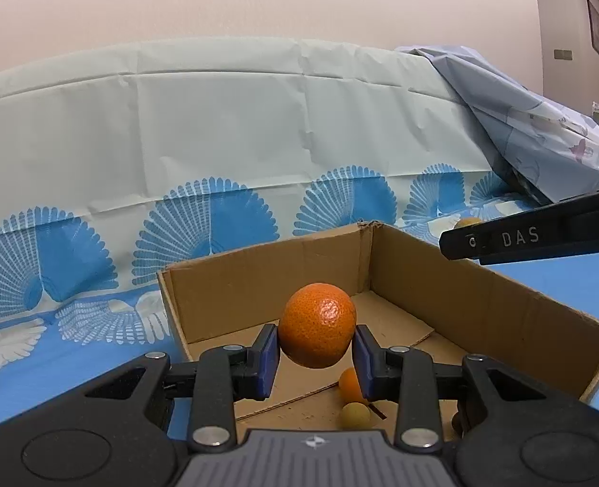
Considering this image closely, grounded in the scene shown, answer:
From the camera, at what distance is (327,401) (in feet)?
1.034

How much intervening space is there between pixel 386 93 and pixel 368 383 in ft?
2.605

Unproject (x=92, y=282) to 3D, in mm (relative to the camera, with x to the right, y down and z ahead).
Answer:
(-333, 61, 500)

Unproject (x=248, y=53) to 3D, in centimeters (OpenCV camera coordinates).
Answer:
(-10.1, -35.9, 60.0)

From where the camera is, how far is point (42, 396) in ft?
1.046

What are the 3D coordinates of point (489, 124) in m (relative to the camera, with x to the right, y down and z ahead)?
(0.567, -0.360, 0.919)

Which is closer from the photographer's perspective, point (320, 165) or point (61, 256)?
point (61, 256)

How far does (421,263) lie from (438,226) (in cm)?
43.6

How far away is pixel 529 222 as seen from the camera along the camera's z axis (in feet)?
0.377

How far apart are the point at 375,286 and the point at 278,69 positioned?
44.8 cm

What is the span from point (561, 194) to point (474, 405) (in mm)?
1043

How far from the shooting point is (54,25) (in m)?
0.492

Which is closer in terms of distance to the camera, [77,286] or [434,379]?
[434,379]

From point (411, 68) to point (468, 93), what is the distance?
0.217m

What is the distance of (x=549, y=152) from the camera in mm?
804

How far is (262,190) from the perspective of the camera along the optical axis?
0.642 meters

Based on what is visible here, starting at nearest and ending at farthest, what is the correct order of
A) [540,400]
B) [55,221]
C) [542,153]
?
[540,400]
[55,221]
[542,153]

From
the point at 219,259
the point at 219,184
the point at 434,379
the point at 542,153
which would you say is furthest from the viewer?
the point at 542,153

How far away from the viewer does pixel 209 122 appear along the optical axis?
1.896 ft

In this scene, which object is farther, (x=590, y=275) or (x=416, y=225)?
(x=416, y=225)

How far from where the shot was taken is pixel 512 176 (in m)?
1.015

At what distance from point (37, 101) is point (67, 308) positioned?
13.34 inches

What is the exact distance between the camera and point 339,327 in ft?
0.466
